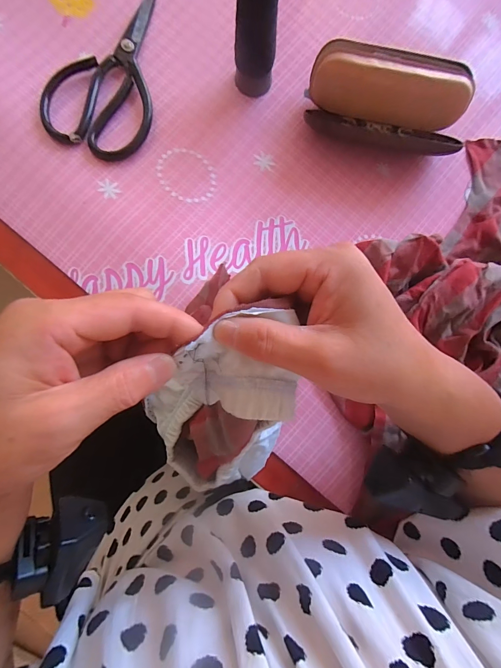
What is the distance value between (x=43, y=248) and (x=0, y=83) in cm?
18.1

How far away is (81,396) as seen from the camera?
137 mm

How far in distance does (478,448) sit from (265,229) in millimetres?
259

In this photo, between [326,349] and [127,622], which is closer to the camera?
[326,349]

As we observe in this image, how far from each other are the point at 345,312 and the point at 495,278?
8.56 inches

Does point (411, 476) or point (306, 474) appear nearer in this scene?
point (411, 476)

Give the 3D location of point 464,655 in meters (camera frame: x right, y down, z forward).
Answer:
(0.110, 0.166, 0.167)

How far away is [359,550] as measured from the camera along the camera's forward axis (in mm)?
233

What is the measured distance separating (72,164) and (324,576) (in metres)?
0.42

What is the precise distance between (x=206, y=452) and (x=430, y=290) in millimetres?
239

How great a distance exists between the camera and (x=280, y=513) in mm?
268

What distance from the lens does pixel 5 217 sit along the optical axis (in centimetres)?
32.9

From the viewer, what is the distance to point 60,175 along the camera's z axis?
0.33 m

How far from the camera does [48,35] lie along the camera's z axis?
13.61 inches

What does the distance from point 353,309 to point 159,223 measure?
9.77 inches

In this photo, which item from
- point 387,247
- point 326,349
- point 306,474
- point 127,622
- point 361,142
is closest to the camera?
point 326,349

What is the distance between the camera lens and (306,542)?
0.782 feet

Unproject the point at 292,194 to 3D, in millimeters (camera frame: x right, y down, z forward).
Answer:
(45, -148, 343)

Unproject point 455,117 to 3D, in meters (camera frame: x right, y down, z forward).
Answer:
(0.204, -0.216, 0.322)

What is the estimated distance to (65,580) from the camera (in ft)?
0.69

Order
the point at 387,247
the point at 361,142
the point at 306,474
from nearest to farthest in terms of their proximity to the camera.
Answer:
the point at 387,247 < the point at 306,474 < the point at 361,142

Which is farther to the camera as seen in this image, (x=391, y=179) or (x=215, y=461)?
(x=391, y=179)

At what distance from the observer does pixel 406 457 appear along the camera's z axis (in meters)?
0.23
